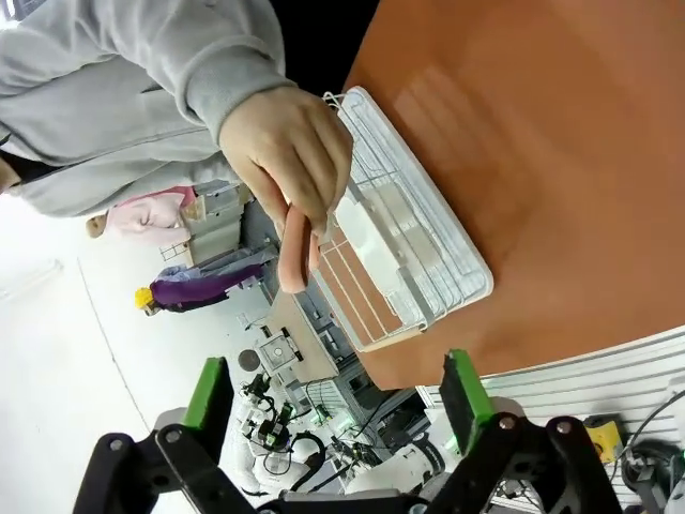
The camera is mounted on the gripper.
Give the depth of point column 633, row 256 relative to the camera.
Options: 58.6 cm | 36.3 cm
36.3 cm
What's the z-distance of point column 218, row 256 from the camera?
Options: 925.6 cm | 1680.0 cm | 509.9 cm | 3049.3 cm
509.9 cm
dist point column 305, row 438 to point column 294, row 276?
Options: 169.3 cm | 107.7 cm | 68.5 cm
107.7 cm
